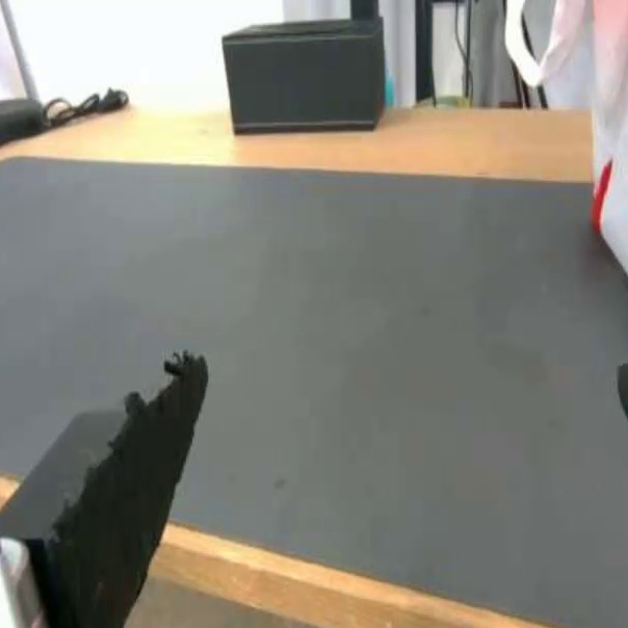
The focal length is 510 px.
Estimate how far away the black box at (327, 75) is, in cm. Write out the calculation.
Actual size ≈ 21.0 cm
Opposite edges: (228, 80), (384, 73)
Size in pixels = sqrt((384 - 228)^2 + (80 - 73)^2) = 156 px
Distance from the camera = focal length * actual size / size in pixels = 510 * 21.0 / 156 = 68.7 cm
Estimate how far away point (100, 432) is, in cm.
9.9
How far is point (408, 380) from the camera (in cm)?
30.4
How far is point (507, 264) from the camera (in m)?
0.397
